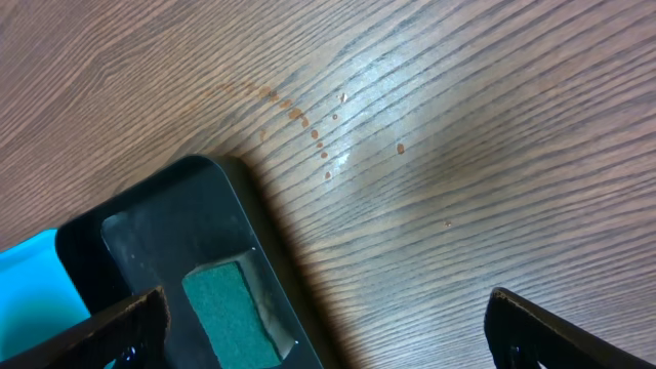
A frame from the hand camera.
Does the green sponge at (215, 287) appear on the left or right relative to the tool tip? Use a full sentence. To line up with the green sponge at (215, 287), the gripper must shift left.
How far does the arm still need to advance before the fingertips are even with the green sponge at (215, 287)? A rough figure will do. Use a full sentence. The fingertips would draw level with the green sponge at (215, 287) after a forward move of 13 cm.
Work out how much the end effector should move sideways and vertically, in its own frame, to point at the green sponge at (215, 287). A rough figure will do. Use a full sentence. The alignment correction needed for the green sponge at (215, 287) in the tool frame is 9 cm left and 11 cm down.
